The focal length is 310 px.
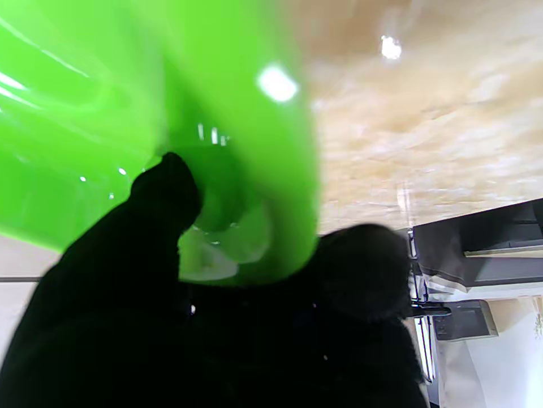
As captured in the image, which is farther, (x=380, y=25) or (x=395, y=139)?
(x=395, y=139)

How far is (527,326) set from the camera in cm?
147.9

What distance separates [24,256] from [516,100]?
25.36 inches

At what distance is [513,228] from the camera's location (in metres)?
1.411

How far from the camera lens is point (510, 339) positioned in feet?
4.754

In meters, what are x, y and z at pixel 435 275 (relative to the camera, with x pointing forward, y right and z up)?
(1.351, 0.675, -0.299)

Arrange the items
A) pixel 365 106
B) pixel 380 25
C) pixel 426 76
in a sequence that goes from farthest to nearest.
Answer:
pixel 365 106 → pixel 426 76 → pixel 380 25

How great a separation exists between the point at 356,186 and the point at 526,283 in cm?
160.1

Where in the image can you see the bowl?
[65, 113]

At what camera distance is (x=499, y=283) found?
1.444m

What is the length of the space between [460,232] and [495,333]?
0.469 meters

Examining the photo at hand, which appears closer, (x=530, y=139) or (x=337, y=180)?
(x=530, y=139)

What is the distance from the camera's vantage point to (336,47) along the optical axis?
0.130 meters

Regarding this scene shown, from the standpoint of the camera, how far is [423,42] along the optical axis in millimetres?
130

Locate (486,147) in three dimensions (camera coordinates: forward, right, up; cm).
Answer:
(23.5, 15.1, 4.0)

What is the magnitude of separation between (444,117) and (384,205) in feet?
0.722

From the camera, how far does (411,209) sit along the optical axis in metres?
0.424

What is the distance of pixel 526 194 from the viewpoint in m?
0.360
